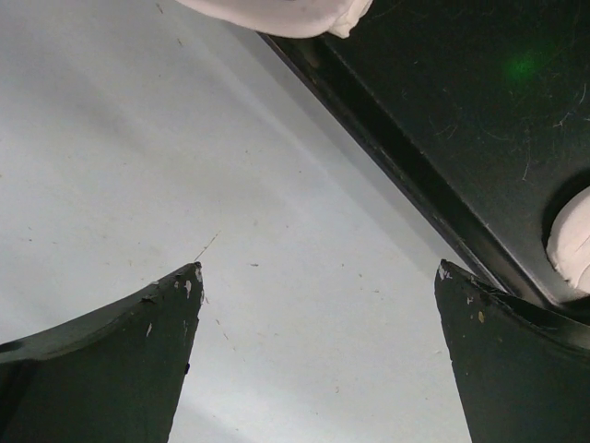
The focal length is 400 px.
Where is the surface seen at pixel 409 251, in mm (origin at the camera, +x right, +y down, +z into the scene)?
(59, 15, 199)

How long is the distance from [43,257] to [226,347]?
117mm

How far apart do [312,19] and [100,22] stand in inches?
4.02

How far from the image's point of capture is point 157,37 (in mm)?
177

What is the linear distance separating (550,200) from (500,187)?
0.025 metres

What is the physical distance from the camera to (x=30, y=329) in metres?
0.261

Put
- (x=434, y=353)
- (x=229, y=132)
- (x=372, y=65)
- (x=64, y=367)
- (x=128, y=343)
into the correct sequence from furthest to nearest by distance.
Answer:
1. (x=434, y=353)
2. (x=229, y=132)
3. (x=372, y=65)
4. (x=128, y=343)
5. (x=64, y=367)

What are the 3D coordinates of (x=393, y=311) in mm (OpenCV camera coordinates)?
(54, 50, 215)

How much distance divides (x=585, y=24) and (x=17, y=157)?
0.881 ft

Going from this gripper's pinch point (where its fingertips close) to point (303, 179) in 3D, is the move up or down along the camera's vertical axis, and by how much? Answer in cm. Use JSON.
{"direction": "up", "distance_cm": 4.0}

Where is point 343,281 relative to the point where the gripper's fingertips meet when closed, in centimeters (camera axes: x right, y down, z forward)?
(1.8, 1.3, 6.3)

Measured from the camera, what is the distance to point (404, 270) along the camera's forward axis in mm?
204

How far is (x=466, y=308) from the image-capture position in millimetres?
115

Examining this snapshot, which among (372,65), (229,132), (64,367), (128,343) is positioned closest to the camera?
(64,367)

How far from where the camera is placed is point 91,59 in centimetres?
18.6

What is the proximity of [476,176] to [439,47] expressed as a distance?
5.9cm

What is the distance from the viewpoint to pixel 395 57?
163mm

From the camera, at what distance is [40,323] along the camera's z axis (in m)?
0.258

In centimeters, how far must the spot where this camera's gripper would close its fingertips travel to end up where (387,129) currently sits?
7.1

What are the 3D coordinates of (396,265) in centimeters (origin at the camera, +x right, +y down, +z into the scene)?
(5.3, 2.3, 20.4)

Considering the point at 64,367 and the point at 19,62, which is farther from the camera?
the point at 19,62

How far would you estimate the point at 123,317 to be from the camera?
0.096 metres

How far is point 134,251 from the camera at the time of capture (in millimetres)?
225

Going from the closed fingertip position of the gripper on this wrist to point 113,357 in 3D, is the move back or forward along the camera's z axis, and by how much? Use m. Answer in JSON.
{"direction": "back", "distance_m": 0.059}

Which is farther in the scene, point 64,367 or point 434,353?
point 434,353

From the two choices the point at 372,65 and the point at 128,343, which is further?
the point at 372,65

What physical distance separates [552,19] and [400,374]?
0.194 metres
